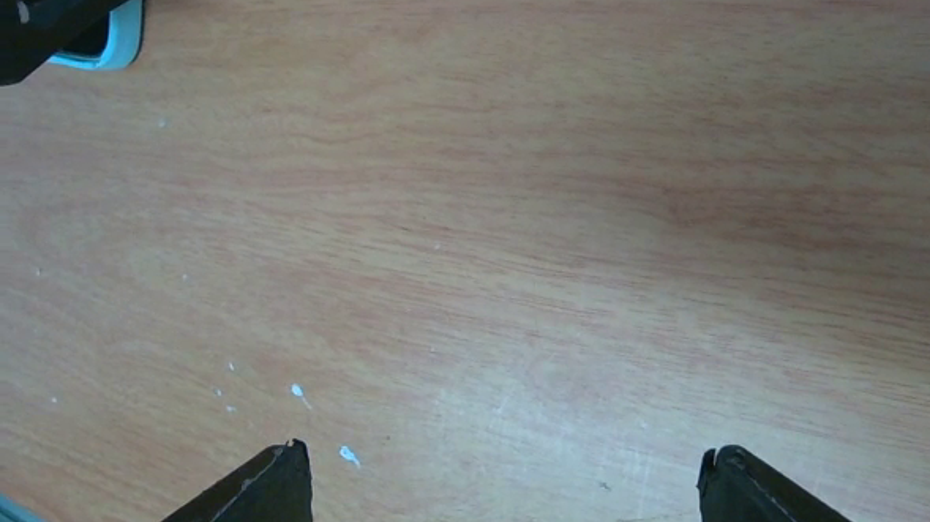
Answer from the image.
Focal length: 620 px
The lateral move that lines the hand up with the phone is 152 millimeters left.
Ignoring sideways offset, the phone is ahead of the fingertips along the tool axis by 176 millimeters.
Viewed through the wrist-mounted camera, the phone is displaced vertically from the gripper's boresight by 44 millimeters up.
